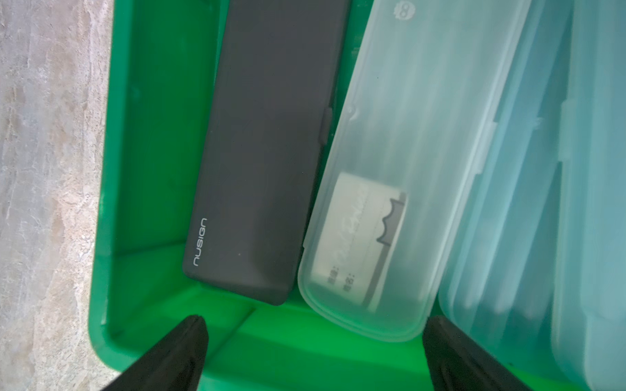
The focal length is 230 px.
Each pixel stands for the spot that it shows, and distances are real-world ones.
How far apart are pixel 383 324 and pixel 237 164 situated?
0.12 metres

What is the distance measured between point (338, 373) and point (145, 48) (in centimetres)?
17.6

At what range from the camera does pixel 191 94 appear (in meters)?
0.15

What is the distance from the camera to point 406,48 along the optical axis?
0.12 metres

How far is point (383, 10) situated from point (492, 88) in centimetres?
6.8

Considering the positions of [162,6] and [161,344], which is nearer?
[161,344]

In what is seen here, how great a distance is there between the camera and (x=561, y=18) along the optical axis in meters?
0.11

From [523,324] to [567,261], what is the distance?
34 mm

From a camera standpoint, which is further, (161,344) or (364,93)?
(364,93)

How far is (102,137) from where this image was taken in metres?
0.19

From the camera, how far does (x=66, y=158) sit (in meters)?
0.20

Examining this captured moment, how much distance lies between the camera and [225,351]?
0.11 m

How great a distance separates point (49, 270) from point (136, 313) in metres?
0.15

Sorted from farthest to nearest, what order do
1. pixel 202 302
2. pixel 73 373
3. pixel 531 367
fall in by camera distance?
pixel 73 373 → pixel 202 302 → pixel 531 367

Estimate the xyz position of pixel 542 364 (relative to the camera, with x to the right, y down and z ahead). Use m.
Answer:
(0.108, 0.074, 0.107)

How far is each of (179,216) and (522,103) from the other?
19.8 centimetres

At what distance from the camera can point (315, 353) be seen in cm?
11.3

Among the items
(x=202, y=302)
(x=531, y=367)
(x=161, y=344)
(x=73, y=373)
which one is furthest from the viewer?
(x=73, y=373)

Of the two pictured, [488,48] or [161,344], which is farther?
[488,48]

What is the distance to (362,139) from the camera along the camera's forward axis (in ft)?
0.42

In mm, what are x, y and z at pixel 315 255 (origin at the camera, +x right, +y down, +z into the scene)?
(2, 32, 131)

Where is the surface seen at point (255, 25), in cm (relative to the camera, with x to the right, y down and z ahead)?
(-3.3, -9.1, 13.2)

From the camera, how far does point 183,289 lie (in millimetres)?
150
